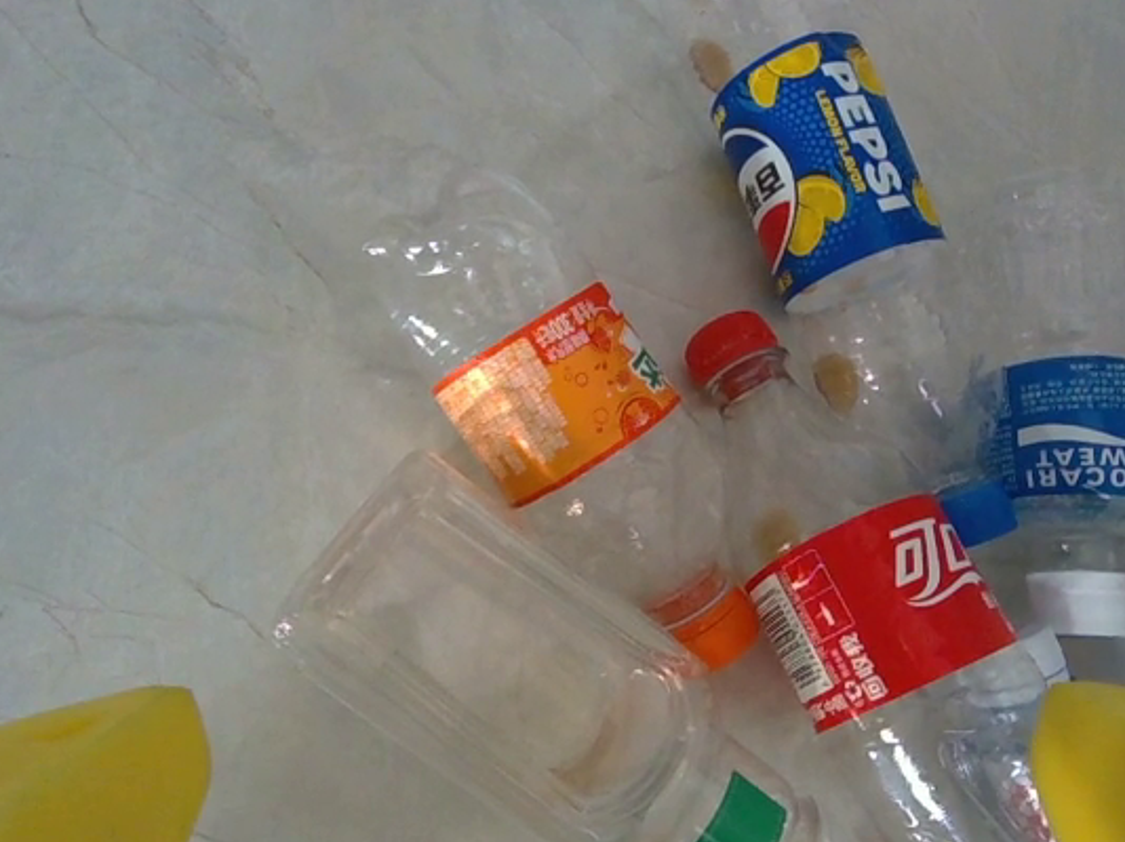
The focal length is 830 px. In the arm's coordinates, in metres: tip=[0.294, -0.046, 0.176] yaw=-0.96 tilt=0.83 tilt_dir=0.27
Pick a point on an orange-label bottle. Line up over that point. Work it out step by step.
Orange-label bottle: pixel (561, 394)
Where the gripper would land: (457, 710)
Error right in the picture ≈ 0.024 m
Error up in the picture ≈ 0.077 m
Picture right, in the arm's axes = (cos(yaw), sin(yaw)) = (cos(-0.96), sin(-0.96)) = (0.574, -0.819)
Picture up, in the arm's axes = (-sin(yaw), cos(yaw)) = (0.819, 0.574)
Move = error right × picture right + error up × picture up = 0.024 × (0.574, -0.819) + 0.077 × (0.819, 0.574) = (0.077, 0.025) m
New position = tip + move = (0.294, -0.046) + (0.077, 0.025) = (0.371, -0.021) m
Length of the move = √(0.077² + 0.025²) = 0.081 m
Lined up before the move (within 0.02 m)? 0.081 ≥ 0.02, so no
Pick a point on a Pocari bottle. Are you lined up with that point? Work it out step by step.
Pocari bottle: pixel (1075, 403)
Where the gripper would land: (457, 710)
Error right in the picture ≈ 0.190 m
Error up in the picture ≈ 0.089 m
Picture right, in the arm's axes = (cos(yaw), sin(yaw)) = (cos(-0.96), sin(-0.96)) = (0.574, -0.819)
Picture up, in the arm's axes = (-sin(yaw), cos(yaw)) = (0.819, 0.574)
Move = error right × picture right + error up × picture up = 0.190 × (0.574, -0.819) + 0.089 × (0.819, 0.574) = (0.182, -0.105) m
New position = tip + move = (0.294, -0.046) + (0.182, -0.105) = (0.476, -0.151) m
Length of the move = √(0.182² + (-0.105)²) = 0.210 m
Lined up (within 0.02 m)? 0.210 ≥ 0.02, so no
